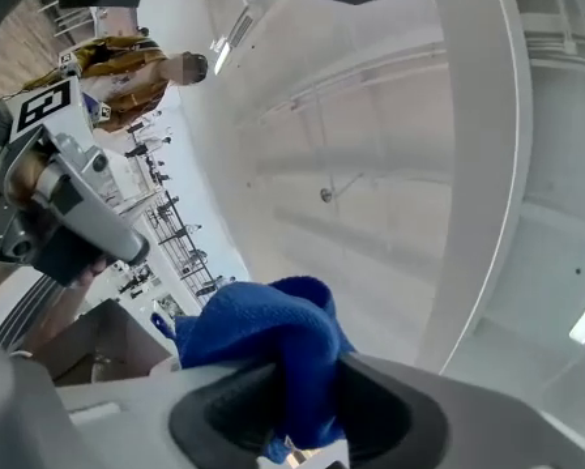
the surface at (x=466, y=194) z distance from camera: 569 millimetres
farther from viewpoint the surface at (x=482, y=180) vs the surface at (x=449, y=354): The surface at (x=449, y=354)
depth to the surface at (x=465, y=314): 718 millimetres
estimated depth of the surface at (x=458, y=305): 739 millimetres
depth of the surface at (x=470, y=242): 611 millimetres
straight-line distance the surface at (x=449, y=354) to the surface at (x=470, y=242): 843 millimetres
